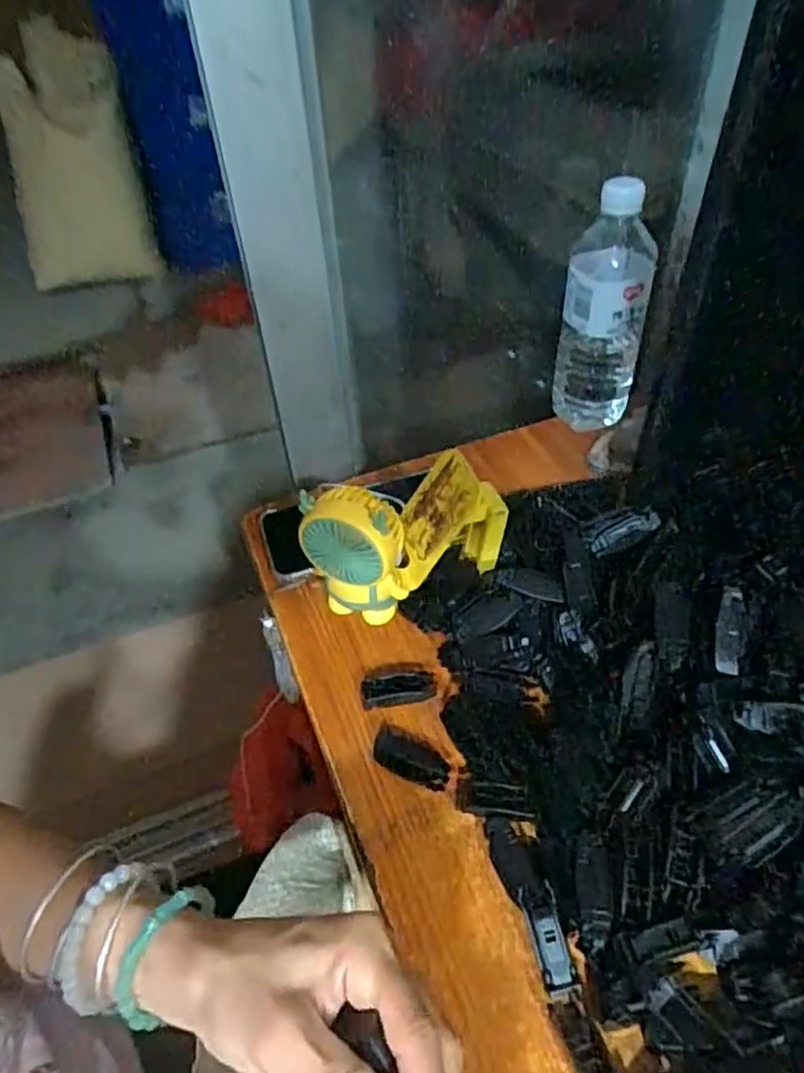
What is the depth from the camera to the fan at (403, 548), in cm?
46.9
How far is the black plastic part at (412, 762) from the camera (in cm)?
41.2
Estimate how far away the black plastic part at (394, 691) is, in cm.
44.0
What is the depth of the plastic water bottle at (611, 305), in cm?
59.0
